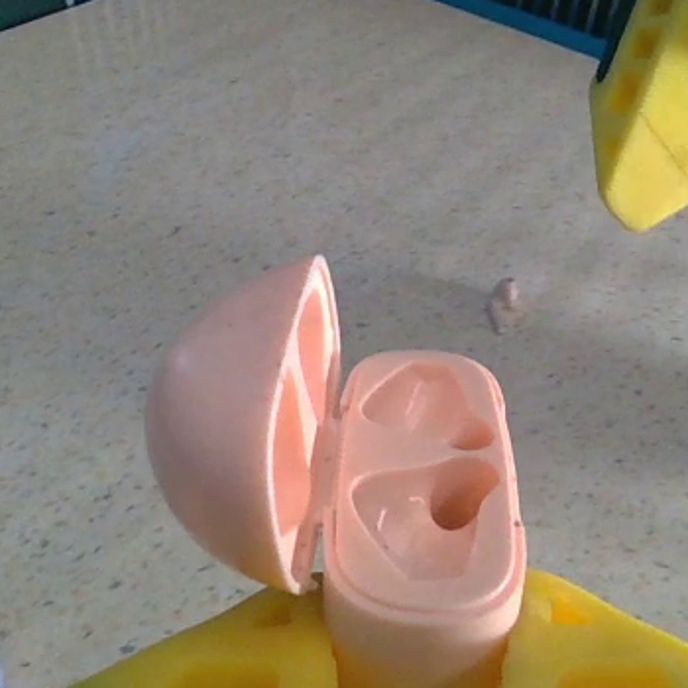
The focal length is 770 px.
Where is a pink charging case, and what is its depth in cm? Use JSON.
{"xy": [419, 482], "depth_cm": 8.5}
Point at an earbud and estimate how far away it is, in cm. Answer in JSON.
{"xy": [506, 303], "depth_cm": 41.1}
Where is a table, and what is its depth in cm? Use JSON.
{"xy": [75, 168], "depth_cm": 47.4}
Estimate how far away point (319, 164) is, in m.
0.500
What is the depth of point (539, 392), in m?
0.377
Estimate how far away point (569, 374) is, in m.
0.388
